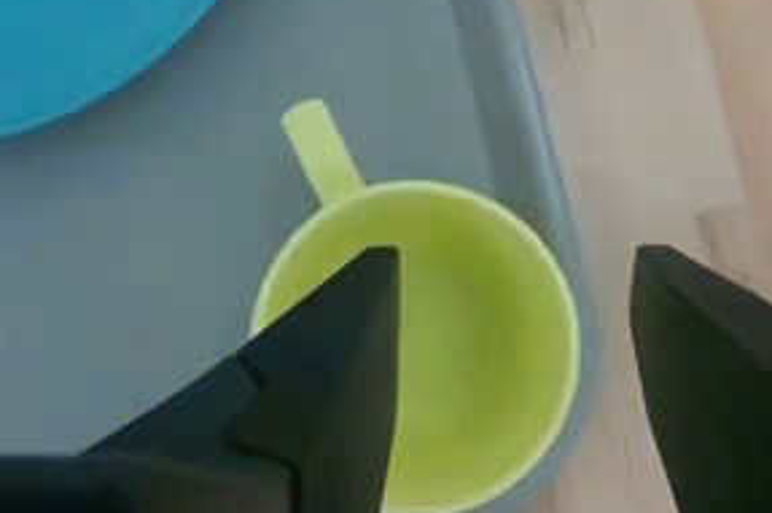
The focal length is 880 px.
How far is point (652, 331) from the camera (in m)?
0.098
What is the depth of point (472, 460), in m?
0.254
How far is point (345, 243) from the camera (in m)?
0.248
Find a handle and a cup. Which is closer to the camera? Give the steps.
Handle: pixel (307, 122), depth ≈ 24.9 cm
Cup: pixel (488, 299), depth ≈ 29.0 cm
Comparison: 24.9 < 29.0
Closer to the camera: handle
